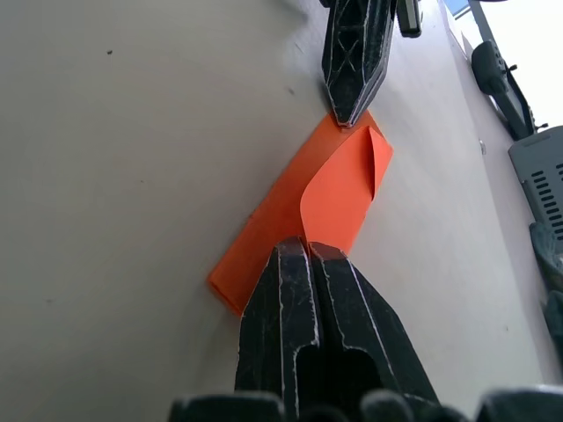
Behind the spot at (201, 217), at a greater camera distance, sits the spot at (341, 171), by 4.6 cm.
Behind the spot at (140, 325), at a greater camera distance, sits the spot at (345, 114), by 8.1 cm.
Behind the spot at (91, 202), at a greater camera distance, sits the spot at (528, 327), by 20.1 cm.
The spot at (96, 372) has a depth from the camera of 7.1 cm.
